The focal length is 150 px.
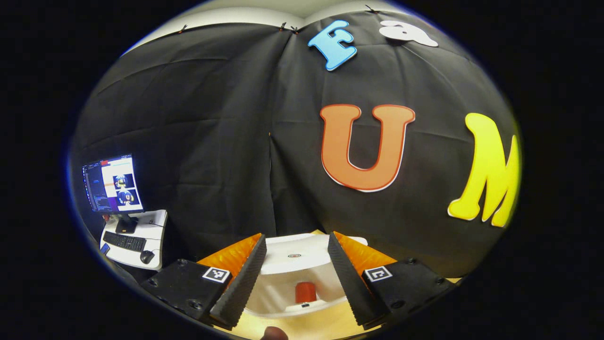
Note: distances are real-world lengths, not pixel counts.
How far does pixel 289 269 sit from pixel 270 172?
630mm

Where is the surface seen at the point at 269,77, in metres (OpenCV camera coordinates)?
(-0.157, -0.523, 0.573)

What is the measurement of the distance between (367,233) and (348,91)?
54.9 centimetres

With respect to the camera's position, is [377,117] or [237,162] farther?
[237,162]

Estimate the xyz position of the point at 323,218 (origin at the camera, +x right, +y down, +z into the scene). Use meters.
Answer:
(0.083, 0.193, 0.554)

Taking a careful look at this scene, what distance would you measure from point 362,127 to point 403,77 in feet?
0.788

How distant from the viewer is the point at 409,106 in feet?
0.957

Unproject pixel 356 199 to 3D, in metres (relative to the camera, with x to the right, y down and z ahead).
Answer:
(0.173, 0.091, 0.451)

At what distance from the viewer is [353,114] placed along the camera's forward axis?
1.393 ft

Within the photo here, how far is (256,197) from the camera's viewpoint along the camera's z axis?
708 mm

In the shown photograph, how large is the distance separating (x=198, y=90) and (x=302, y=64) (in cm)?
48.6

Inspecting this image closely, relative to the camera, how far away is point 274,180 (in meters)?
0.717

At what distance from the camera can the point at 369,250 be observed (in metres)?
0.099

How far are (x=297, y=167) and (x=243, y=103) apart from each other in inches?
16.02

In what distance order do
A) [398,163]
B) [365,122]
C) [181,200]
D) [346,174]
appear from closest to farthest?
[398,163], [365,122], [346,174], [181,200]

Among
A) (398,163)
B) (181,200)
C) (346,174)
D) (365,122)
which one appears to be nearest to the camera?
(398,163)

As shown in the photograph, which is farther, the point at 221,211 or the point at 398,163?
the point at 221,211

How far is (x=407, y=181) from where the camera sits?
332 millimetres

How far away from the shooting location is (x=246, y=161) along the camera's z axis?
25.46 inches

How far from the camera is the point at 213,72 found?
0.440m

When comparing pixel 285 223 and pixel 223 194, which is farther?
pixel 285 223

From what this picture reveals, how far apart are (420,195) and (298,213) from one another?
516mm

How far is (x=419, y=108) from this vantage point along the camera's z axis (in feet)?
0.893
